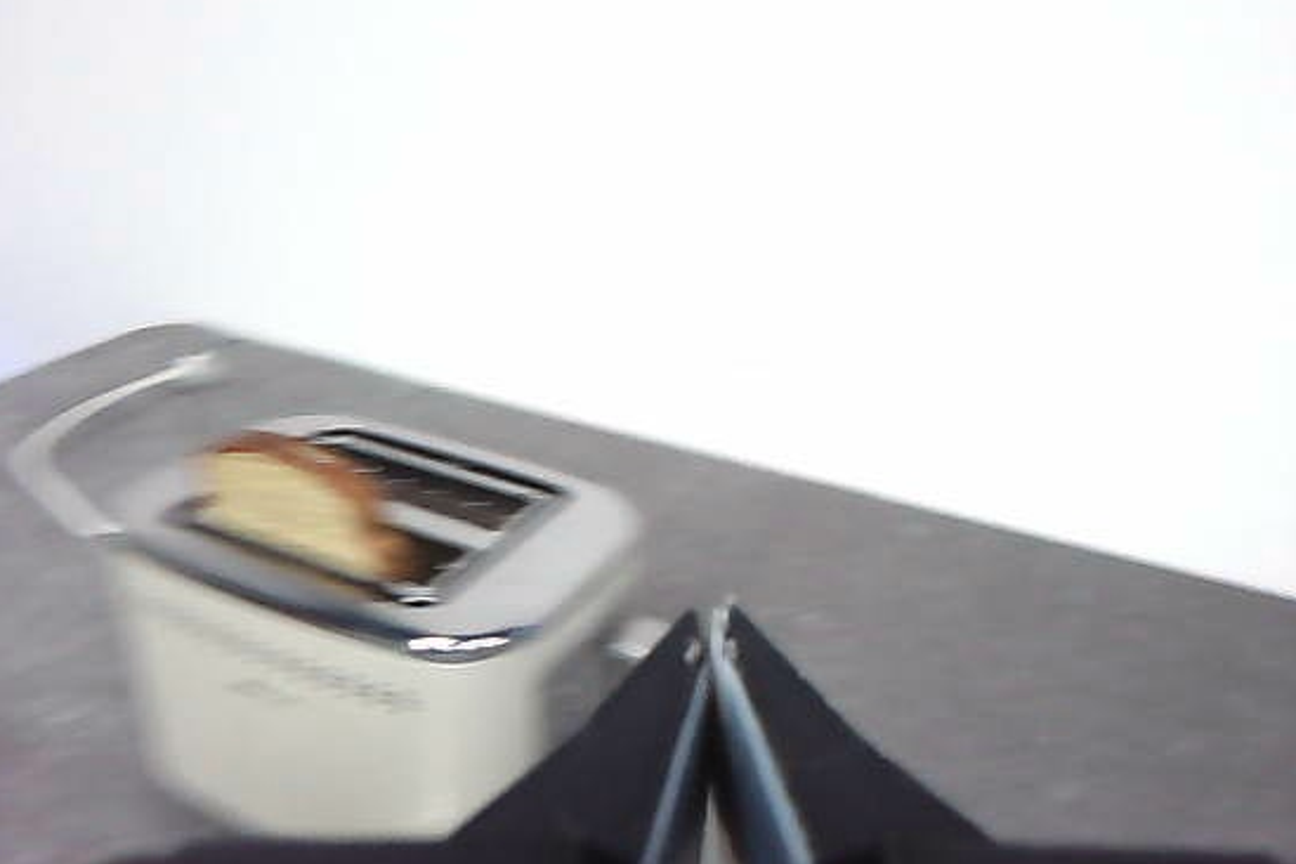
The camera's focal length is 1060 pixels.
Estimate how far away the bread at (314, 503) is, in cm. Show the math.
Real size ≈ 10.0 cm
Opposite edges: (201, 465), (402, 533)
Size in the image = √((402 - 201)² + (533 - 465)²) = 212 px
Distance from the camera = focal length · real size / size in the image = 1060 · 10.0 / 212 = 50.0 cm
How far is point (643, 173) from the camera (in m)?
0.862
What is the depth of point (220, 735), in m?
0.528
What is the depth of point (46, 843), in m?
0.562
